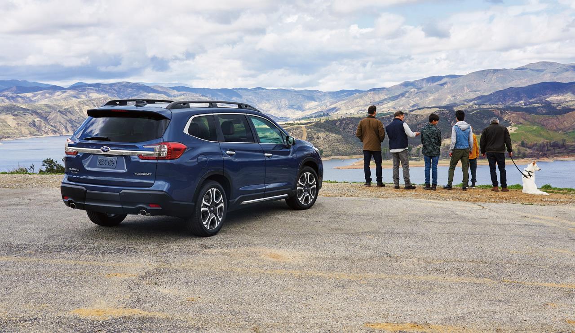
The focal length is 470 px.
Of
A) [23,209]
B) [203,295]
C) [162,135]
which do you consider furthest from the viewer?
[23,209]

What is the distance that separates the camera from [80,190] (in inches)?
238

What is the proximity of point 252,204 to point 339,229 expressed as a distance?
1.42 metres

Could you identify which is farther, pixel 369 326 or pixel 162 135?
pixel 162 135

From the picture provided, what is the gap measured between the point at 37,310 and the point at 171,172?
7.99ft

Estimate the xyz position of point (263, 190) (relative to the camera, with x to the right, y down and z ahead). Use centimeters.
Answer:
(-38, 39, 753)

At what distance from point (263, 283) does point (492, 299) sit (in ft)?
6.83

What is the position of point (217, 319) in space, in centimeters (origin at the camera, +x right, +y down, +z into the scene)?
(-54, 118, 362)

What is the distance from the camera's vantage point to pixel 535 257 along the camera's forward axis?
18.6ft

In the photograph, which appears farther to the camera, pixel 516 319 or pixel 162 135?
pixel 162 135

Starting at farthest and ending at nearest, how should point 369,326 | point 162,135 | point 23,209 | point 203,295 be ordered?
1. point 23,209
2. point 162,135
3. point 203,295
4. point 369,326

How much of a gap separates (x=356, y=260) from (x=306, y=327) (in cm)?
203

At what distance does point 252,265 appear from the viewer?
16.8ft

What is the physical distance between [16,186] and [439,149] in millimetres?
12264

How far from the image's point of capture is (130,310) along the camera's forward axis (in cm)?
378

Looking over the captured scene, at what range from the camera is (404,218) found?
8219mm

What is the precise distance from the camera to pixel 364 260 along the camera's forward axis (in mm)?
5379

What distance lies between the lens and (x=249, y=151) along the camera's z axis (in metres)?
7.20

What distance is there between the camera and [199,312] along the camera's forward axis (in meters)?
3.77

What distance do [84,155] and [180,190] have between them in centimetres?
138

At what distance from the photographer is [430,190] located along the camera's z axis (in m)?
13.6

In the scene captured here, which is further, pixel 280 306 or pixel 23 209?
pixel 23 209

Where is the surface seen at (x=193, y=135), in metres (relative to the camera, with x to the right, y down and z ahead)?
(-1.25, -0.41, 6.25)
